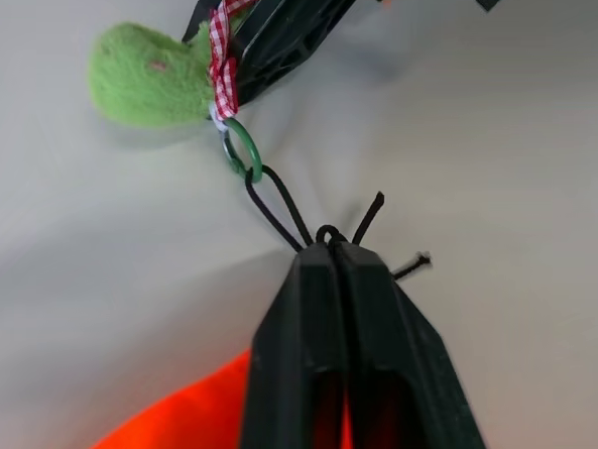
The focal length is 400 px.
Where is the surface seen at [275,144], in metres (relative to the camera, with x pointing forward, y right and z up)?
(0.136, -0.008, 0.027)

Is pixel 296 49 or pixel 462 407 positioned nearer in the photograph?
pixel 462 407

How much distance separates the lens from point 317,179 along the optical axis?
0.129 meters

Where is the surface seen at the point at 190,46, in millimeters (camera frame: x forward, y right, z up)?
(120, -33, 54)

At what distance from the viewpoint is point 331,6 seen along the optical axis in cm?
12.8

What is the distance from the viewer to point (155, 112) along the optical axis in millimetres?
120

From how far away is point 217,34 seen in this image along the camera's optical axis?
11.3cm

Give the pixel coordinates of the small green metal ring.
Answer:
(242, 151)

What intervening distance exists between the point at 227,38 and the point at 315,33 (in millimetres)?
31

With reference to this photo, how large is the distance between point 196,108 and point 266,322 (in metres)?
0.078

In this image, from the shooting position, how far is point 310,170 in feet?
0.431

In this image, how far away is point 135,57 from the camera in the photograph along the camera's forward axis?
110 millimetres

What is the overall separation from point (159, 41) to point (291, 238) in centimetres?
6.9

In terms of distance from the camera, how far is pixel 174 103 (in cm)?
11.8

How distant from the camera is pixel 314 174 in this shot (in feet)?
0.428
